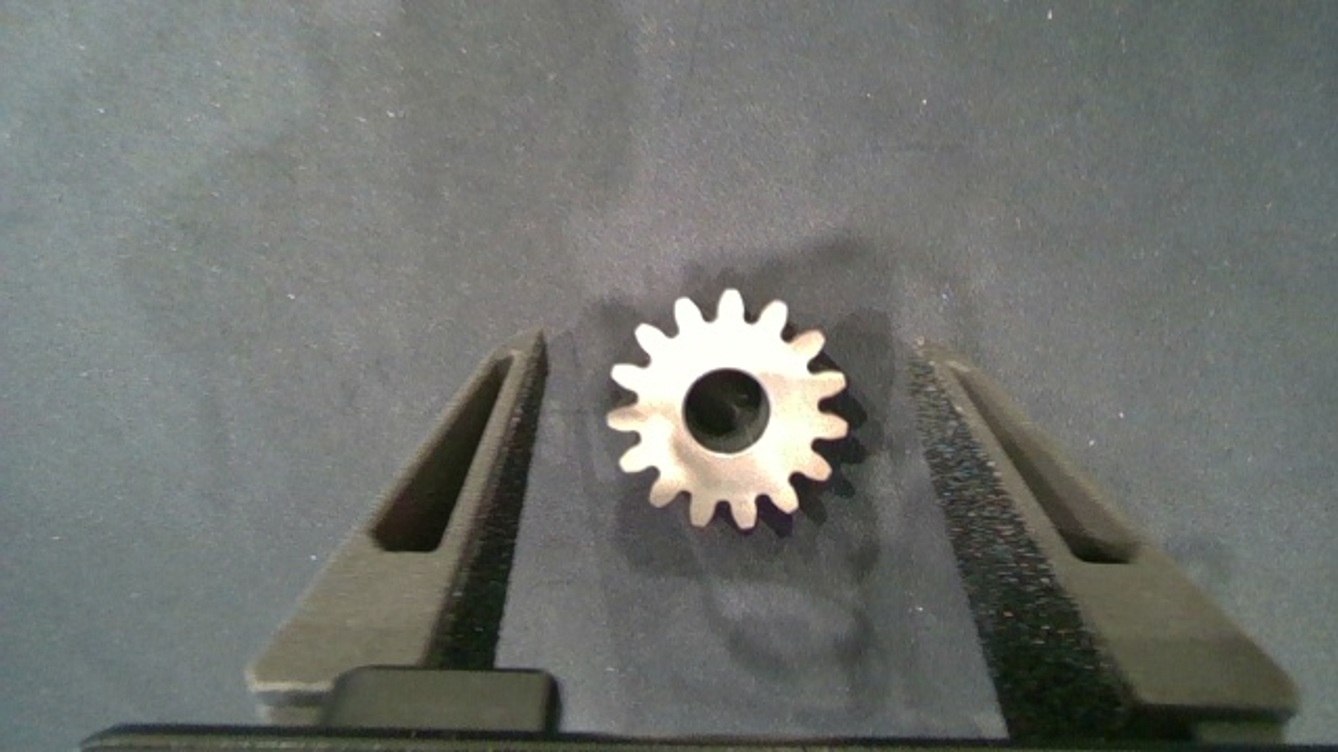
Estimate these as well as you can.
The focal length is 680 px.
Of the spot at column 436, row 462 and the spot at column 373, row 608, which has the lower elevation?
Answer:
The spot at column 436, row 462
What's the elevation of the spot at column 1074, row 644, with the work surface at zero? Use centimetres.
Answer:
Approximately 7.1 centimeters
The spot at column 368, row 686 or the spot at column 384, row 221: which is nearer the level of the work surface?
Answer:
The spot at column 384, row 221
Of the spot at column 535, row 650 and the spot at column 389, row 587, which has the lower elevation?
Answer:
The spot at column 535, row 650
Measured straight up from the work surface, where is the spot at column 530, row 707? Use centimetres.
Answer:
Approximately 8.4 centimeters
